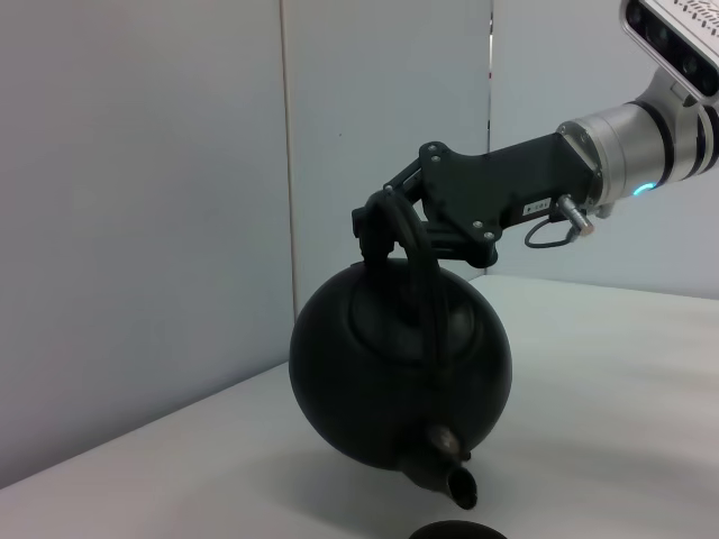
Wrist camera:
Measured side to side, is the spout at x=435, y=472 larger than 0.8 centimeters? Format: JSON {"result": true}
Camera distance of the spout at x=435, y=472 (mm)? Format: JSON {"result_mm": 320}
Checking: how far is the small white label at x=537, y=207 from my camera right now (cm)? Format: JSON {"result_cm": 38.2}
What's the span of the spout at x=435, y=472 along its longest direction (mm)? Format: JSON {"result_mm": 37}
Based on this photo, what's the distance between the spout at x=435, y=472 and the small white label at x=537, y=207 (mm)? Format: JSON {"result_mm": 157}
